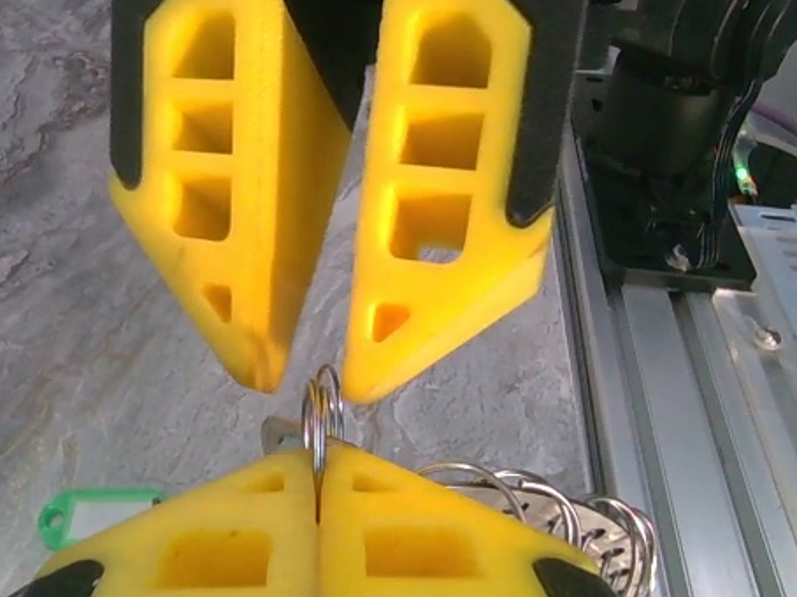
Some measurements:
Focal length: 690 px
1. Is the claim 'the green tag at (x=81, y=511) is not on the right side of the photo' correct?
yes
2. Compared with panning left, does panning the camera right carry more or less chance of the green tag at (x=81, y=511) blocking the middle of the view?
less
